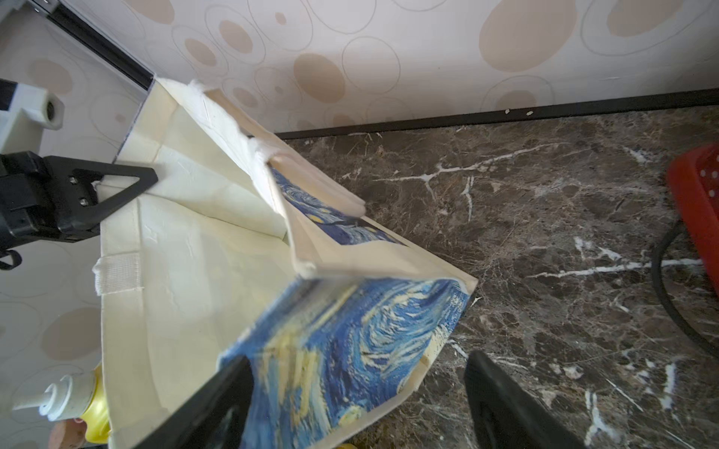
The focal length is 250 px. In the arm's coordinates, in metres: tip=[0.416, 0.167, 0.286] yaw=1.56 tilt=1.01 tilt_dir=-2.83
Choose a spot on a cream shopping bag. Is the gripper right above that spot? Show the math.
Cream shopping bag: at (206, 237)
Where the gripper would land: (457, 363)
Gap right in the image ≈ -0.231 m
Gap up in the image ≈ 0.119 m
Image right, in the arm's axes = (cos(yaw), sin(yaw)) = (cos(1.56), sin(1.56)) = (0.011, 1.000)
Image up, in the arm's axes = (-sin(yaw), cos(yaw)) = (-1.000, 0.011)
Move = gap right × image right + gap up × image up = -0.231 × (0.011, 1.000) + 0.119 × (-1.000, 0.011) = (-0.122, -0.230) m
Goal = tip + move = (0.416, 0.167) + (-0.122, -0.230) = (0.294, -0.063) m
Length of the move = √((-0.122)² + (-0.230)²) = 0.260 m
Lined up (within 0.02 m)? 0.260 ≥ 0.02, so no
